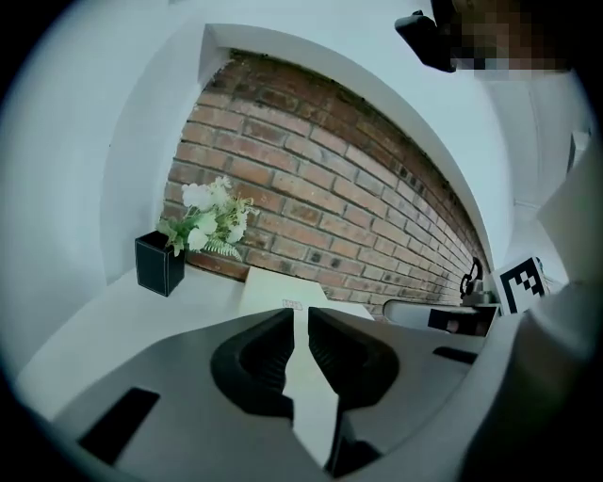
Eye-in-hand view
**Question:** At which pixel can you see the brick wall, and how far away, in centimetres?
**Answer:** (330, 198), 43.3 centimeters

